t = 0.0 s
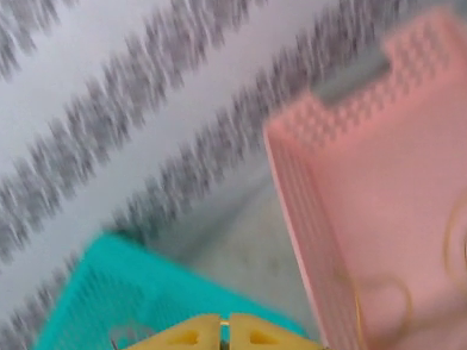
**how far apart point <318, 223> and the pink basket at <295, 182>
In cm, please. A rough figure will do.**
Close to 5 cm.

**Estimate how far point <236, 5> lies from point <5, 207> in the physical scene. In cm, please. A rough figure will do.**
33 cm or so.

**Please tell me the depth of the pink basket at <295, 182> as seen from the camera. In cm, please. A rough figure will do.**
Approximately 48 cm.

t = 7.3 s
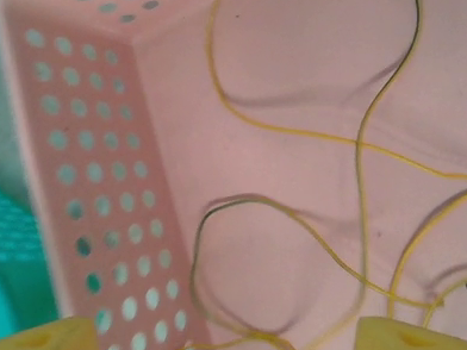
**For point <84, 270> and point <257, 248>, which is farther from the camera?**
Point <257, 248>, I'd say.

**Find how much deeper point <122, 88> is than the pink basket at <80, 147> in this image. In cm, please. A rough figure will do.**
Just about 4 cm.

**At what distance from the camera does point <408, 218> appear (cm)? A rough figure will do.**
20 cm, roughly.

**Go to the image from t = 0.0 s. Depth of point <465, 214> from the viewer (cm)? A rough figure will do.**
That's 41 cm.

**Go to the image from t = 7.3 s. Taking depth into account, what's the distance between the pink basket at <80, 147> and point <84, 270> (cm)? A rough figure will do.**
5 cm or so.

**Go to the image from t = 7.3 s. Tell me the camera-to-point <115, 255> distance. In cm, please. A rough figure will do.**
It's 20 cm away.

